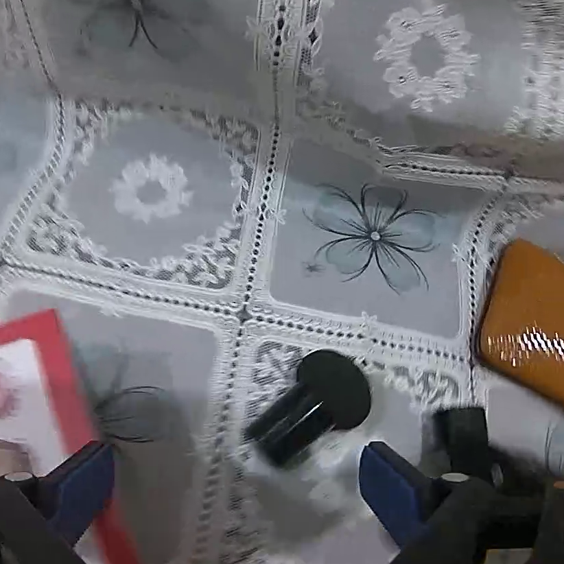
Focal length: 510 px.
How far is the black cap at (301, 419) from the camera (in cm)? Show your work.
True size ≈ 5.5 cm
Edge pixels: (264, 457), (356, 366)
Apparent size = √((356 - 264)² + (457 - 366)²) = 129 px
Depth = focal length × true size / apparent size = 510 × 5.5 / 129 = 21.7 cm
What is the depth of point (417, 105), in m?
0.192
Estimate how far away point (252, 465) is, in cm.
22.3
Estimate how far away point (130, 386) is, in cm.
23.1
